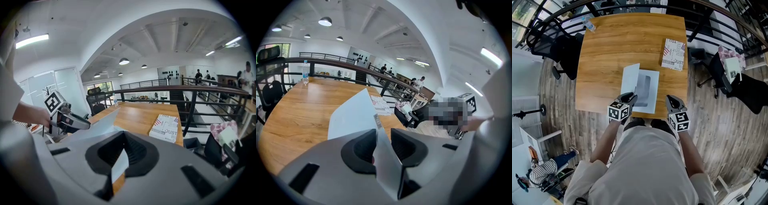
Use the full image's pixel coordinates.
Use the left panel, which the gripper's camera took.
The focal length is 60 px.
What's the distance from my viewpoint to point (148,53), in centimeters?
436.4cm
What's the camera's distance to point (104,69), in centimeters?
539.1cm
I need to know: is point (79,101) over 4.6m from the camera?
nope
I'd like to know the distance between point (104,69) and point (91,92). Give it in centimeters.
513.1cm
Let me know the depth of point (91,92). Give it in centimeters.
139.7cm
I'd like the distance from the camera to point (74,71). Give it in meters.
1.947m
